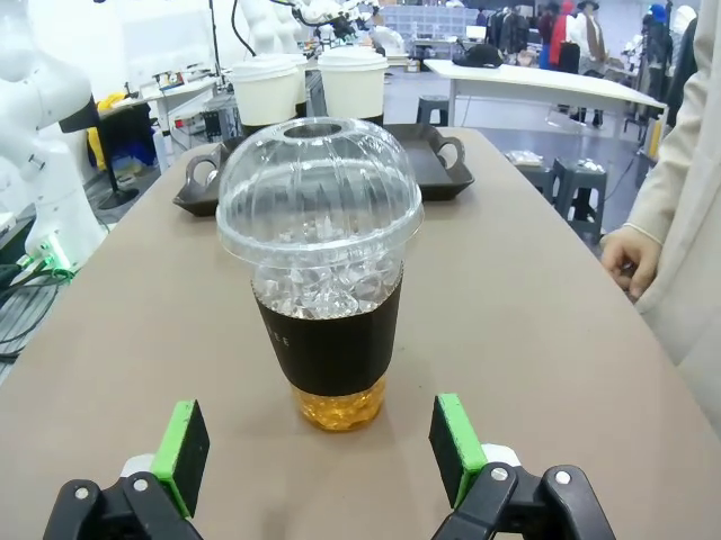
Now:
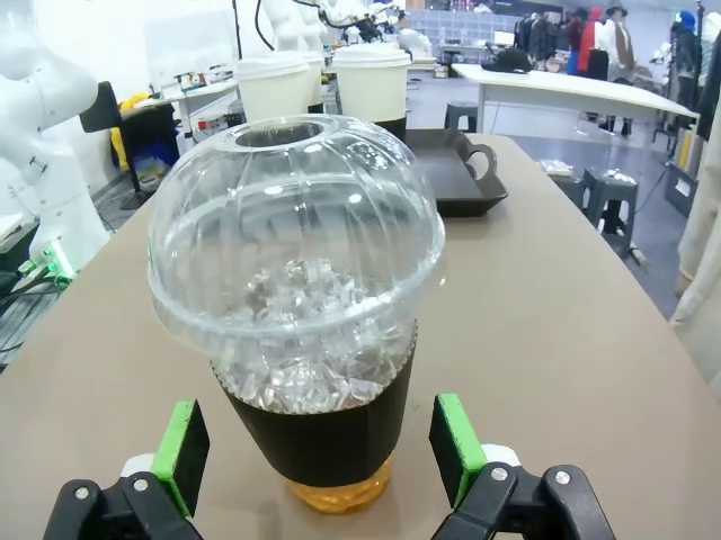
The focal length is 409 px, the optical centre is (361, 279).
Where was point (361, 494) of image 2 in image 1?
[362, 408]
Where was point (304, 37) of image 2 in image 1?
[279, 36]
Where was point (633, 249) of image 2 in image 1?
[603, 235]
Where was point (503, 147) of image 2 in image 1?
[471, 139]
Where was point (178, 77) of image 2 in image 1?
[156, 76]
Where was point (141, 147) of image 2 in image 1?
[118, 147]
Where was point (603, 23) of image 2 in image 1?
[574, 16]
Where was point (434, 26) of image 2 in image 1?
[406, 21]
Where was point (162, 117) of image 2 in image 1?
[139, 116]
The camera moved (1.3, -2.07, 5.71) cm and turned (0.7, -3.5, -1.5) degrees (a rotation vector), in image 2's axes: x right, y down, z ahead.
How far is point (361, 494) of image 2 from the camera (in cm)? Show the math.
In image 1: (362, 408)
Lens distortion: too large to triangulate
Depth ~ 17.4 cm
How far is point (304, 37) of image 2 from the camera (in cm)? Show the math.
In image 1: (279, 36)
Lens distortion: too large to triangulate
Depth ~ 205.7 cm
